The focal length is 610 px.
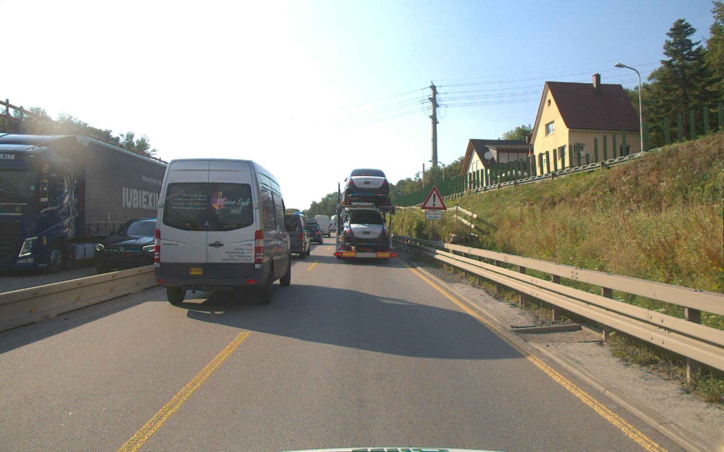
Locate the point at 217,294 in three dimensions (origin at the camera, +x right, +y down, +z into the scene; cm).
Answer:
(-280, 128, 1127)

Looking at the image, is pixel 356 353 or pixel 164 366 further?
pixel 356 353

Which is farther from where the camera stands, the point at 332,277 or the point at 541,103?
the point at 541,103

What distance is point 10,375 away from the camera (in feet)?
20.0

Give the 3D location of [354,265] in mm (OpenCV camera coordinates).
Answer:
(-529, 1588, 23327)

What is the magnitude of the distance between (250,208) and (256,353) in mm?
3481

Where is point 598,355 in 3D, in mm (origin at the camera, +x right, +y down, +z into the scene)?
(2643, 1459, 6979)

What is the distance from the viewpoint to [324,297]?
512 inches

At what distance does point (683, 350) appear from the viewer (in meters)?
5.50

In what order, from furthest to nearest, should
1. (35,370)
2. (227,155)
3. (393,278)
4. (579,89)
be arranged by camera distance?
1. (579,89)
2. (393,278)
3. (227,155)
4. (35,370)

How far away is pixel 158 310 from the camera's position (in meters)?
10.9

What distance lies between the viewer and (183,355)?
23.3 feet

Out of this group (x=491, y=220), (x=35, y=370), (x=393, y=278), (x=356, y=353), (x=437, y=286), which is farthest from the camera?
(x=491, y=220)

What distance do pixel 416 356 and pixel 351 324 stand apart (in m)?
2.55

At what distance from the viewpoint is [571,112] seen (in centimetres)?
5817

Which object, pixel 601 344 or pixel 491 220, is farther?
pixel 491 220

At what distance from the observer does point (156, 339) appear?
8232mm

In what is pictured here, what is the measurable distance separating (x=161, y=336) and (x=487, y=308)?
18.4 ft

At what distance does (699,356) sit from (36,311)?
8.89 meters

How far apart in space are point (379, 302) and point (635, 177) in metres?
16.6

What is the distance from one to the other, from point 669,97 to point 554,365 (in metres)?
52.8

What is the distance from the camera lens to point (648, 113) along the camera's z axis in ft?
215

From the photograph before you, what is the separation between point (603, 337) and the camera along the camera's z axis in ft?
27.0
